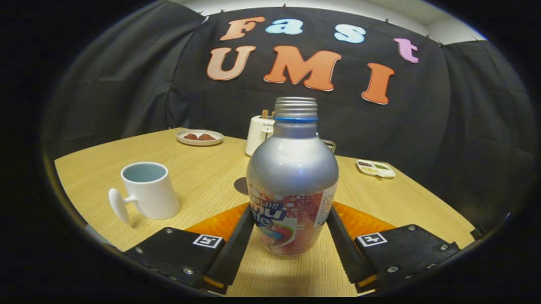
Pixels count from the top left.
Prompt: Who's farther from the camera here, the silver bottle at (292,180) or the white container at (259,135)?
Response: white container

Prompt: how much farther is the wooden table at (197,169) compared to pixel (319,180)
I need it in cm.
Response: 32.9

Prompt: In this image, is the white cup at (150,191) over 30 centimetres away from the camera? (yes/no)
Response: No

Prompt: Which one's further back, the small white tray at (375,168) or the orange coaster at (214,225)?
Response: small white tray

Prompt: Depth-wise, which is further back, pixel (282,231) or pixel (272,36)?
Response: pixel (272,36)

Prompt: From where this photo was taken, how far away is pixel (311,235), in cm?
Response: 12.4

